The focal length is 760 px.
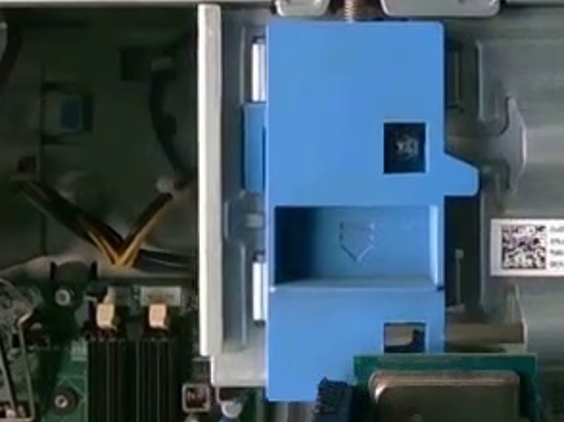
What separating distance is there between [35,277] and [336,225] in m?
0.210

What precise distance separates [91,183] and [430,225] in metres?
0.210

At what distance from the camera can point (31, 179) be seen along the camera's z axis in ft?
1.054

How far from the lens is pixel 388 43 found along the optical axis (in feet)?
0.525

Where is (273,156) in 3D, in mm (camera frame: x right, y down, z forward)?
(-2, -12, 165)

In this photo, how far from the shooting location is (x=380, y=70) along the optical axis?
161 millimetres

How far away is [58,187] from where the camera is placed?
1.129ft

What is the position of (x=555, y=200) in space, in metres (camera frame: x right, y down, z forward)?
(0.062, -0.002, 0.168)

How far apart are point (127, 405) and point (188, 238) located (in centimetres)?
7.2

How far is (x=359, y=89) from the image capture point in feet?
0.531

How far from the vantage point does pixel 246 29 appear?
0.171 meters

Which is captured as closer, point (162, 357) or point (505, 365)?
point (505, 365)

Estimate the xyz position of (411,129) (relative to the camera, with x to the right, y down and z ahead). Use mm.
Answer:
(28, -18, 165)

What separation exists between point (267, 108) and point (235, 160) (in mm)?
16

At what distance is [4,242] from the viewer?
314mm

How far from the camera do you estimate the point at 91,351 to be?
333 mm

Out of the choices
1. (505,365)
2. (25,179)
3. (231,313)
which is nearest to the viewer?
(505,365)

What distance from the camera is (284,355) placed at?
0.554ft

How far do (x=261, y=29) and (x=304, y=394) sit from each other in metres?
0.081

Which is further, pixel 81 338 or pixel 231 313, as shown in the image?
pixel 81 338

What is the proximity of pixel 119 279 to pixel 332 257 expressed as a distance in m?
0.183

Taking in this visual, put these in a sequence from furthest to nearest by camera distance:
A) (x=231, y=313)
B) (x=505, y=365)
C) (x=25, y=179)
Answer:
(x=25, y=179) > (x=231, y=313) > (x=505, y=365)
